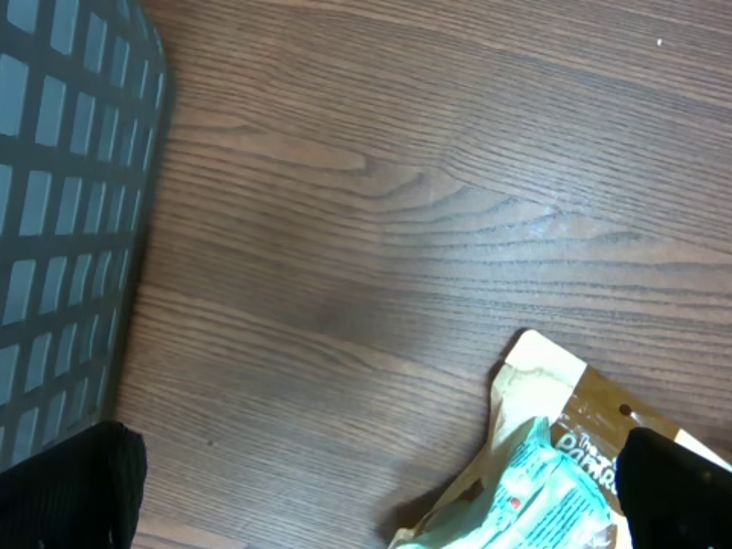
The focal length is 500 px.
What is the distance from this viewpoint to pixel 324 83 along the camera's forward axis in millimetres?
324

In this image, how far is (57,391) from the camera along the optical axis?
257 mm

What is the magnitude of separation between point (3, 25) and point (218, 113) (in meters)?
0.168

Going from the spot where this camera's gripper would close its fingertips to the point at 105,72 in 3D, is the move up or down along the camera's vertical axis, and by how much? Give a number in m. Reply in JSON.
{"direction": "up", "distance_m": 0.129}

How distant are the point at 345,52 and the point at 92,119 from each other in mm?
162

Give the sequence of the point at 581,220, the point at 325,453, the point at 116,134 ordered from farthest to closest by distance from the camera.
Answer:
the point at 325,453 > the point at 581,220 > the point at 116,134

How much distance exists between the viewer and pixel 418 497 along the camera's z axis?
0.343 meters

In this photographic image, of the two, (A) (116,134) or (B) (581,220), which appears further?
(B) (581,220)

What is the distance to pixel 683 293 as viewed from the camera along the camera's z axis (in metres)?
0.319

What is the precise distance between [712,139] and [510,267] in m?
0.153

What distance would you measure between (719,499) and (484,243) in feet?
0.865

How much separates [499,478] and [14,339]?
25.6 centimetres

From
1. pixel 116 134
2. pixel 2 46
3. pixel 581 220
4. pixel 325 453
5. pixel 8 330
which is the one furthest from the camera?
pixel 325 453

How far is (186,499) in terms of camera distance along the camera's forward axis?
355 mm

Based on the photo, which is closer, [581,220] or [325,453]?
[581,220]

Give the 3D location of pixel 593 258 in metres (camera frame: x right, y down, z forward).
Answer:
(0.150, -0.011, 0.321)

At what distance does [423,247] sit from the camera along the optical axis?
0.328 metres

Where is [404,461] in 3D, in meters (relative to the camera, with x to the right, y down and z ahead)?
(0.027, 0.129, 0.341)

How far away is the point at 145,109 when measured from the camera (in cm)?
28.9

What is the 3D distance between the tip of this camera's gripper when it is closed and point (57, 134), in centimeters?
19.4

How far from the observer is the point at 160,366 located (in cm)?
34.7

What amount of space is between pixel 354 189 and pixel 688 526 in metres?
0.276

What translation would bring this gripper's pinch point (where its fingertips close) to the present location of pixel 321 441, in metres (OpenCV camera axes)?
(-0.032, 0.082, 0.249)

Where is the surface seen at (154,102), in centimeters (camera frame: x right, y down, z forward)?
(-12.8, -10.4, 30.1)

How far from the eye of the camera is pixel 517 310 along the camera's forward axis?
0.327 m

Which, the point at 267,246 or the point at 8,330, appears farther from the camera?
the point at 267,246

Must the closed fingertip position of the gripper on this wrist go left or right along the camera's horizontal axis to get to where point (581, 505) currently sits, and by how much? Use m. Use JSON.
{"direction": "right", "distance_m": 0.121}
